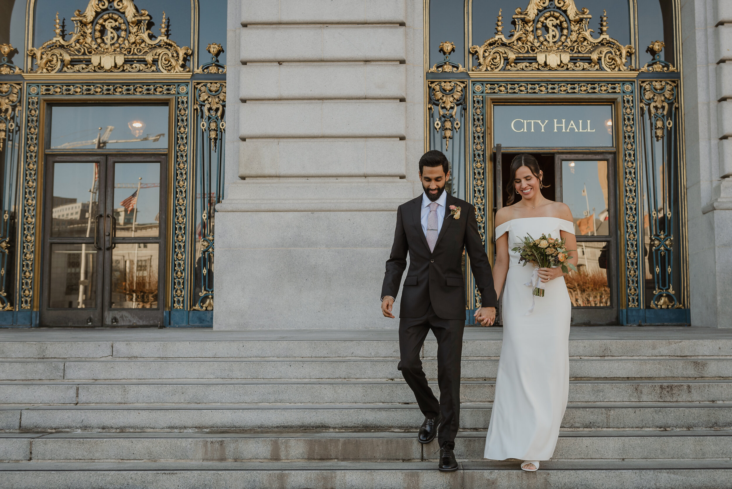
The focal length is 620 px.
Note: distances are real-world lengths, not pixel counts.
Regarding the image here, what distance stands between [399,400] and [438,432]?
108 cm

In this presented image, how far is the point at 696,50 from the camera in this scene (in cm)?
946

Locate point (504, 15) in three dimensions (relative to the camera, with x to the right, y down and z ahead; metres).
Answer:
(2.27, -3.76, 10.18)

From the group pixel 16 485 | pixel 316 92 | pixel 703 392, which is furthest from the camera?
pixel 316 92

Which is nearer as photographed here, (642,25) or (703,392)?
(703,392)

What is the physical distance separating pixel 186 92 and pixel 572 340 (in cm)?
722

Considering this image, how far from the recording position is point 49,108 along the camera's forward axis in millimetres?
10344

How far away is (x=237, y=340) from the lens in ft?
21.5

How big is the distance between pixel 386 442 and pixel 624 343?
287 centimetres

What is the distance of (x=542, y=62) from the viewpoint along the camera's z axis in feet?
32.8

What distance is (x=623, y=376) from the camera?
591cm

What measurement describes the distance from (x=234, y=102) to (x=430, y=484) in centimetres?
670

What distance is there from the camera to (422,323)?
15.3 ft

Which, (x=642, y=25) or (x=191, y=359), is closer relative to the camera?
(x=191, y=359)

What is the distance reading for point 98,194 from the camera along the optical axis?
10258mm

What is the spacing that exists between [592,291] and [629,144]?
2.43 metres

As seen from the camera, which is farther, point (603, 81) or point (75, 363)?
point (603, 81)

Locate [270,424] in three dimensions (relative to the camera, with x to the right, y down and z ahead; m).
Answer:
(-0.82, 1.55, 5.34)

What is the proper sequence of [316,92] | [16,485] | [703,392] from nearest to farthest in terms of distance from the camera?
1. [16,485]
2. [703,392]
3. [316,92]

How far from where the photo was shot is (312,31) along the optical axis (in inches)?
359

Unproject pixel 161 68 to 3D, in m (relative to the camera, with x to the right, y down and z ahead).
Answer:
(-3.36, -2.88, 10.19)

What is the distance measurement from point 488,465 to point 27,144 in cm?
914

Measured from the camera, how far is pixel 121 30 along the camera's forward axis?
33.8 ft
